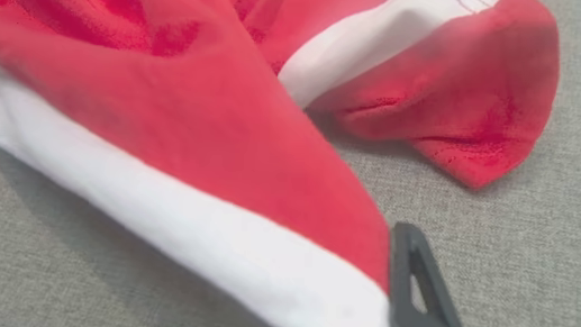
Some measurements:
Q1. How much distance separates the camera from the surface at (x=71, y=124)? Report lengths in cm.
A1. ~14.9 centimetres

Q2. I'd like to know the distance between the surface at (x=388, y=51) and the surface at (x=71, y=124). Report lengths in cm.
A2. ~9.1 centimetres

Q3. Report the depth value at the surface at (x=404, y=12). Report lengths in cm.
A3. ~16.4 centimetres

Q4. What depth would a depth sensor at the camera report for the surface at (x=70, y=288)? Report lengths in cm.
A4. ~17.8 centimetres

